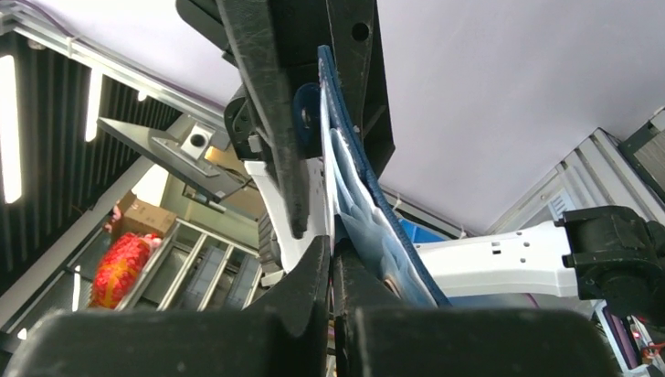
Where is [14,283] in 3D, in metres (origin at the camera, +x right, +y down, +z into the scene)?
(-2.826, 0.841, 3.499)

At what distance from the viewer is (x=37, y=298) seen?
3.571 m

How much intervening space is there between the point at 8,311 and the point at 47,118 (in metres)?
1.737

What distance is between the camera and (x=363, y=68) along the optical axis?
0.541 feet

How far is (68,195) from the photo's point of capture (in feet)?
12.167

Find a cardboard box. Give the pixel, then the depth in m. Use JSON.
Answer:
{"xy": [143, 220], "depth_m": 3.996}

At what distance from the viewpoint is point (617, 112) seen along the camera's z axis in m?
0.600

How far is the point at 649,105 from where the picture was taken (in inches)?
23.02

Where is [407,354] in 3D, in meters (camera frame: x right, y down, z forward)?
(0.006, 0.013, 0.032)

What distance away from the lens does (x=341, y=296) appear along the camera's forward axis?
0.090 metres

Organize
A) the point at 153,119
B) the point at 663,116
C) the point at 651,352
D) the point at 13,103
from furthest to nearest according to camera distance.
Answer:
the point at 153,119 → the point at 13,103 → the point at 663,116 → the point at 651,352

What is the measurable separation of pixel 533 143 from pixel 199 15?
1.898 feet

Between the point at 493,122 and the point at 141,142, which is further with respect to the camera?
the point at 493,122

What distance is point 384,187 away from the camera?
2.496 feet

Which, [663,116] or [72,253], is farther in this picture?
[72,253]

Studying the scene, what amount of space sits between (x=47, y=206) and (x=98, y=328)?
4240 mm

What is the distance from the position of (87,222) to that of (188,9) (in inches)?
175.34

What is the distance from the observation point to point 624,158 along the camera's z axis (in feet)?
1.833
